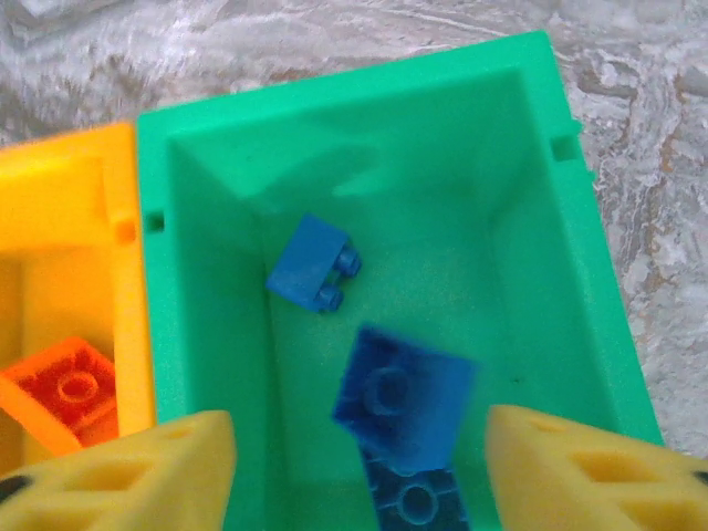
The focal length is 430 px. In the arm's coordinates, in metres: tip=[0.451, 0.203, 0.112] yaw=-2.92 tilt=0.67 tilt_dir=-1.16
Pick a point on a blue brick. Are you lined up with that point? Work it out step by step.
Blue brick: at (403, 396)
Going straight down, the gripper lands at: (386, 401)
Error right in the image ≈ 0.007 m
Error up in the image ≈ 0.002 m
Image right, in the arm's axes = (cos(yaw), sin(yaw)) = (cos(-2.92), sin(-2.92)) = (-0.976, -0.220)
Image up, in the arm's axes = (-sin(yaw), cos(yaw)) = (0.220, -0.976)
Move = error right × image right + error up × image up = 0.007 × (-0.976, -0.220) + 0.002 × (0.220, -0.976) = (-0.006, -0.003) m
Target = tip + move = (0.451, 0.203) + (-0.006, -0.003) = (0.445, 0.200) m
Length of the move = √((-0.006)² + (-0.003)²) = 0.007 m
Lined up (within 0.02 m)? 0.007 < 0.02, so yes
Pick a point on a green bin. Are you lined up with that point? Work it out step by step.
Green bin: at (199, 310)
Going straight down, the gripper lands at: (386, 401)
Error right in the image ≈ -0.048 m
Error up in the image ≈ 0.029 m
Image right, in the arm's axes = (cos(yaw), sin(yaw)) = (cos(-2.92), sin(-2.92)) = (-0.976, -0.220)
Image up, in the arm's axes = (-sin(yaw), cos(yaw)) = (0.220, -0.976)
Move = error right × image right + error up × image up = -0.048 × (-0.976, -0.220) + 0.029 × (0.220, -0.976) = (0.053, -0.018) m
Target = tip + move = (0.451, 0.203) + (0.053, -0.018) = (0.504, 0.185) m
Length of the move = √(0.053² + (-0.018)²) = 0.056 m
Lined up (within 0.02 m)? 0.056 ≥ 0.02, so no
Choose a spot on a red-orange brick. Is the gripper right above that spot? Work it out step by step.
Red-orange brick: at (66, 394)
Going straight down, the gripper lands at: (386, 401)
Error right in the image ≈ -0.123 m
Error up in the image ≈ 0.003 m
Image right, in the arm's axes = (cos(yaw), sin(yaw)) = (cos(-2.92), sin(-2.92)) = (-0.976, -0.220)
Image up, in the arm's axes = (-sin(yaw), cos(yaw)) = (0.220, -0.976)
Move = error right × image right + error up × image up = -0.123 × (-0.976, -0.220) + 0.003 × (0.220, -0.976) = (0.121, 0.024) m
Target = tip + move = (0.451, 0.203) + (0.121, 0.024) = (0.572, 0.227) m
Length of the move = √(0.121² + 0.024²) = 0.123 m
Lined up (within 0.02 m)? 0.123 ≥ 0.02, so no
